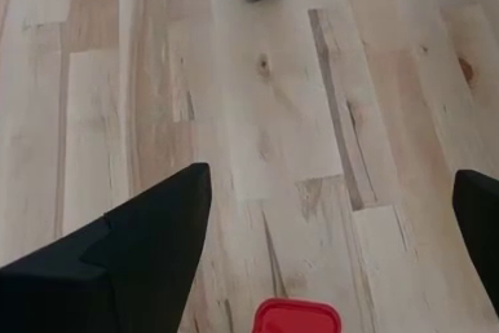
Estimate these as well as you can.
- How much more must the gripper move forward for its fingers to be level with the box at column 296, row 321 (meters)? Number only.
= 0.076
